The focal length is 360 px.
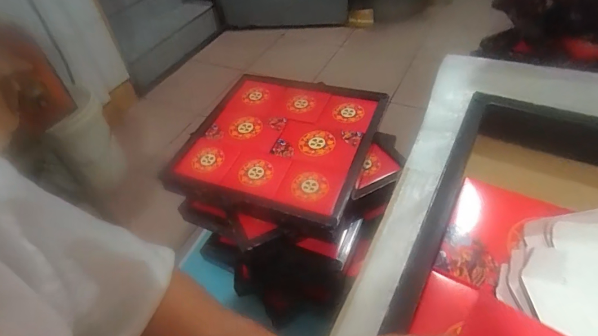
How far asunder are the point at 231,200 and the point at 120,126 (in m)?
1.147

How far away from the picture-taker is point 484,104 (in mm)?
490

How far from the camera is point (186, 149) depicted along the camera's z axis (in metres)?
0.889

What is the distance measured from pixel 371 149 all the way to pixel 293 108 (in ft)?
0.794

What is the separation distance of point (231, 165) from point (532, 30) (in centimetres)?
80.1

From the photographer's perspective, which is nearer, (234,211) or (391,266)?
(391,266)

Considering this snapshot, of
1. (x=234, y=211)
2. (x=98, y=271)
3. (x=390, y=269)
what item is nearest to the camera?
(x=98, y=271)

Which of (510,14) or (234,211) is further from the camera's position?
(510,14)

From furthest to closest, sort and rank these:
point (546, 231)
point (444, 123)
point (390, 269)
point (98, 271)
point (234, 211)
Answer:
point (234, 211), point (444, 123), point (390, 269), point (546, 231), point (98, 271)

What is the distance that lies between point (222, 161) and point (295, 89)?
0.353 meters

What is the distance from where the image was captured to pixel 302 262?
814 millimetres

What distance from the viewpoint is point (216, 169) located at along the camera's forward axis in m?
0.844

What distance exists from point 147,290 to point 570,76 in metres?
0.688

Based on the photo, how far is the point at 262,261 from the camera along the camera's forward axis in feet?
2.786

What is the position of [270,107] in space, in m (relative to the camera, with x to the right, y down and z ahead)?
(-0.078, -0.165, 0.966)

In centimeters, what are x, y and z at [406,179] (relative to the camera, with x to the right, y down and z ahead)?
(14.6, 1.5, 50.4)

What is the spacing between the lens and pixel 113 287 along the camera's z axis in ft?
0.827

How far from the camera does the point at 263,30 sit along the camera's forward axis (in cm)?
226.9

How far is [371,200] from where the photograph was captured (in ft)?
2.669

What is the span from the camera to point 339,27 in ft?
7.250

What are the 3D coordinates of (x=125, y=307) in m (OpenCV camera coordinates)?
(-0.128, 0.103, 0.264)

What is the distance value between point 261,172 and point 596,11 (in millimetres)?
751
